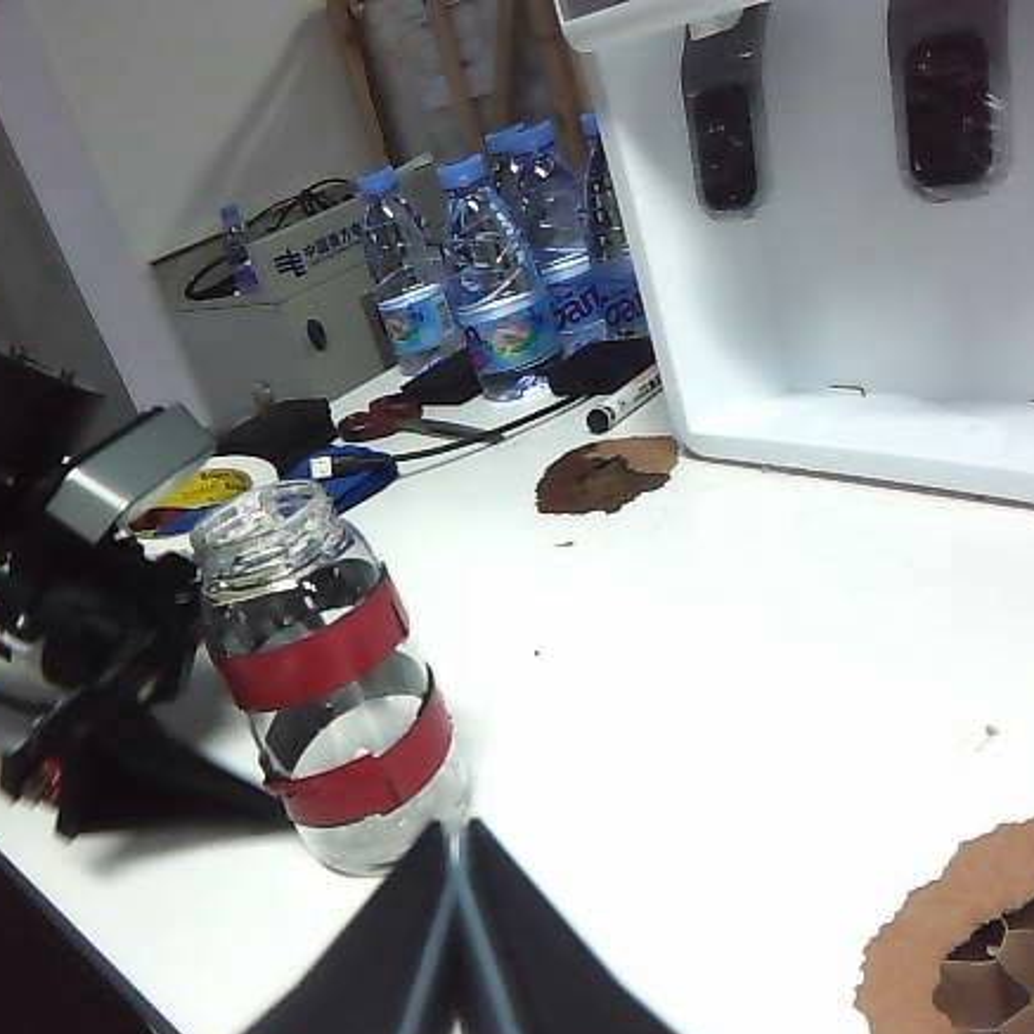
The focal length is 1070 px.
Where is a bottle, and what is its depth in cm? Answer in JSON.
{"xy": [498, 294], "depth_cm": 73.8}
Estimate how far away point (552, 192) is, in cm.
76.7
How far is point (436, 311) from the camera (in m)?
0.88
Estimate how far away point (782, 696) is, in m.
0.38
